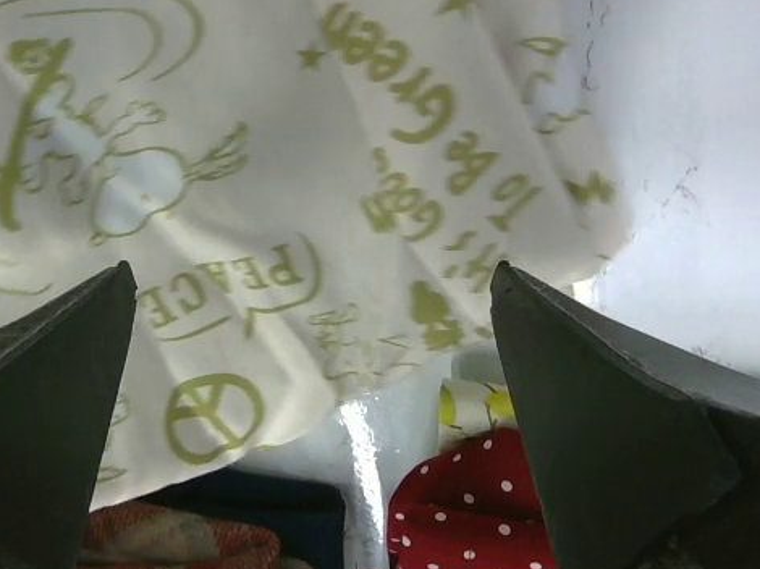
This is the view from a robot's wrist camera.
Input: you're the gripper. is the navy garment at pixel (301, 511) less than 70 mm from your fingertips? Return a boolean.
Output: false
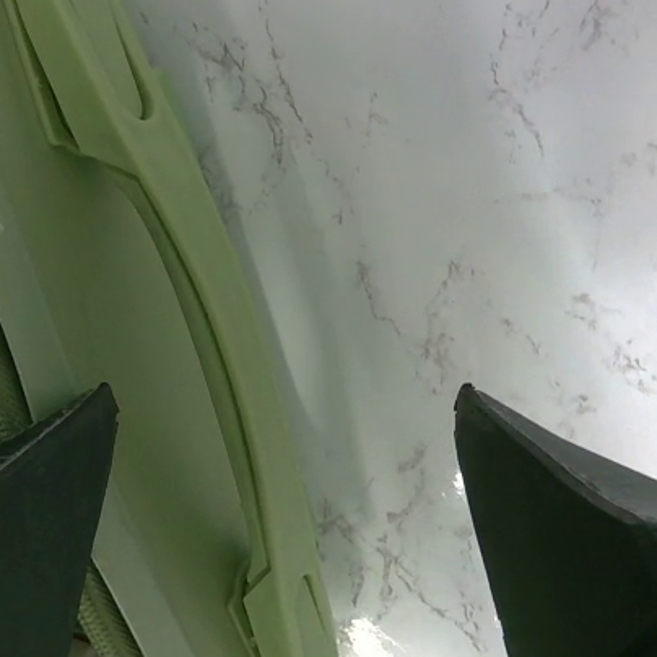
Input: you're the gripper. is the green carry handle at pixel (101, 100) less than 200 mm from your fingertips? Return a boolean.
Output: true
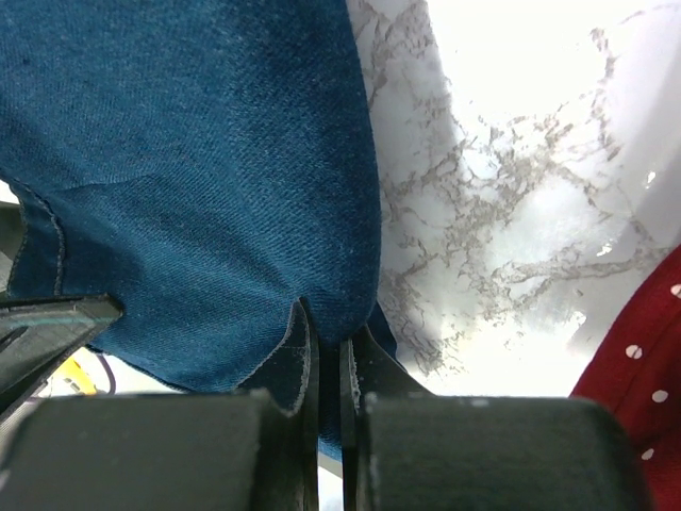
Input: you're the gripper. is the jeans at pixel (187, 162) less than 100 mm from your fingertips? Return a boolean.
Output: true
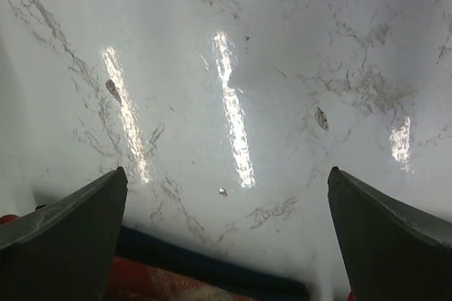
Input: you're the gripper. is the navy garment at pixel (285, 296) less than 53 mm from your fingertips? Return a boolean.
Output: false
